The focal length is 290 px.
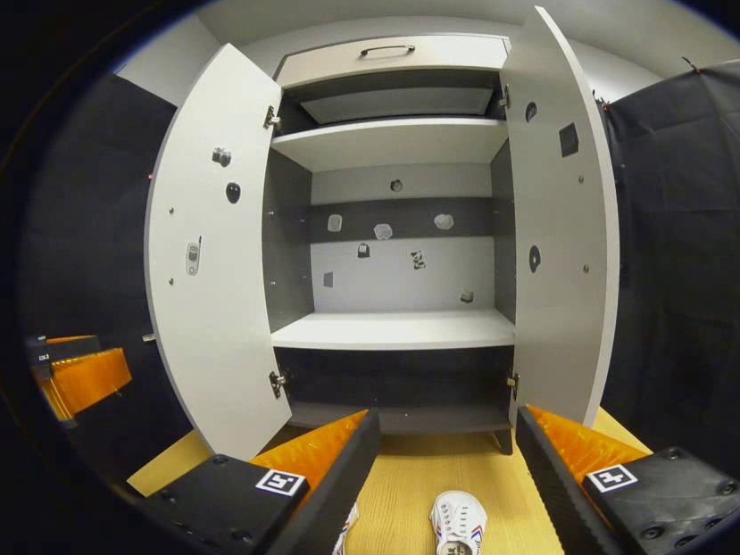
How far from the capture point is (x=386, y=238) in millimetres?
738

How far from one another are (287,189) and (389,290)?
39.2 centimetres

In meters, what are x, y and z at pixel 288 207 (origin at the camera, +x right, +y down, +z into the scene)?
(-0.203, -0.187, 0.650)

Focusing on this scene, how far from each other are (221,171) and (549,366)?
566mm

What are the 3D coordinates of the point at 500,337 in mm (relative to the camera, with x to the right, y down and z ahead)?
(215, 116, 430)

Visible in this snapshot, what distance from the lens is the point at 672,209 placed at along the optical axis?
500 mm

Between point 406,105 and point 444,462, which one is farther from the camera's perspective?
point 406,105

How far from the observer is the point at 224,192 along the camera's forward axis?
397 mm

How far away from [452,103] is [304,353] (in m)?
0.831

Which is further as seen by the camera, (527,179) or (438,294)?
(438,294)

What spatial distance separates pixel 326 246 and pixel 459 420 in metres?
0.588

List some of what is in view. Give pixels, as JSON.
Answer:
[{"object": "white shoe", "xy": [458, 532]}]

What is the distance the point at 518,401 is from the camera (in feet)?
1.292

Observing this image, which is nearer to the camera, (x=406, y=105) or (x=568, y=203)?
(x=568, y=203)

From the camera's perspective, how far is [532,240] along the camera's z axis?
343 millimetres

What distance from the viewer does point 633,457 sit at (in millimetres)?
48

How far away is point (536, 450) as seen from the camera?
8.9cm

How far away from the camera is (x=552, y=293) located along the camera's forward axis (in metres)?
0.278
